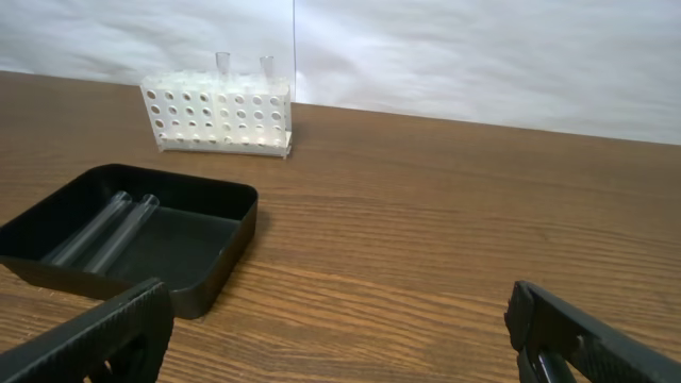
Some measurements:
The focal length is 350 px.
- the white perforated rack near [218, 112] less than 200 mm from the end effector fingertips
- Nope.
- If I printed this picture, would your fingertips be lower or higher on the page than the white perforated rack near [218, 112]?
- Lower.
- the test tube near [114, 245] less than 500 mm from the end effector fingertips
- Yep.
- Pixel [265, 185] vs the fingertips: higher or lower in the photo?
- Higher.
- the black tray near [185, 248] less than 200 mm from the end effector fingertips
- Nope.
